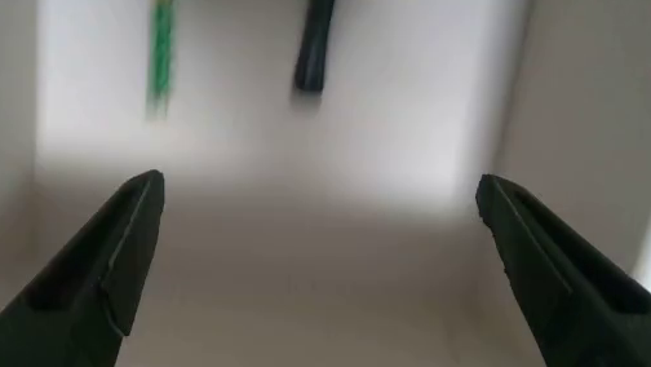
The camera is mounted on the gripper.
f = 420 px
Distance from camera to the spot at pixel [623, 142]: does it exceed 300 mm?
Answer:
No
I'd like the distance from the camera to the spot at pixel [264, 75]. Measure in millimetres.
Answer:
302 mm
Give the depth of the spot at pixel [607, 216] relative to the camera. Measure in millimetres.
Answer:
211 mm
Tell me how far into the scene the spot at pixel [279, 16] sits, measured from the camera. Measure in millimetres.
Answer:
293 mm
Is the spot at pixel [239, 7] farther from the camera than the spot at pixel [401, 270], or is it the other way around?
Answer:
The spot at pixel [401, 270]
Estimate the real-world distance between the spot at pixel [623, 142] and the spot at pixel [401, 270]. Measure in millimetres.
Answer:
179 mm
